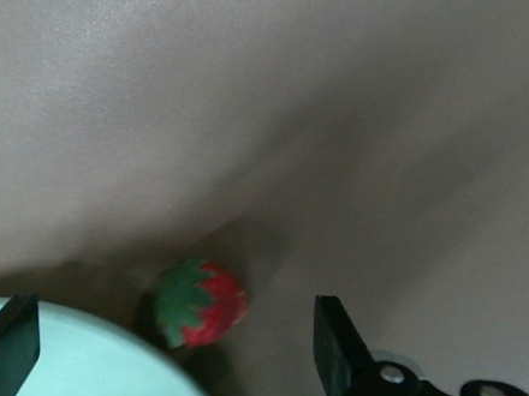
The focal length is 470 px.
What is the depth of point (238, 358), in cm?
19.5
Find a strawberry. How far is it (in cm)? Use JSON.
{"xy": [201, 299], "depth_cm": 16.3}
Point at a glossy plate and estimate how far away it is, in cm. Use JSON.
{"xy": [95, 367], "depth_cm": 19.0}
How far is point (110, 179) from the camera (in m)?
0.182
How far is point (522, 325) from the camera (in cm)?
19.2
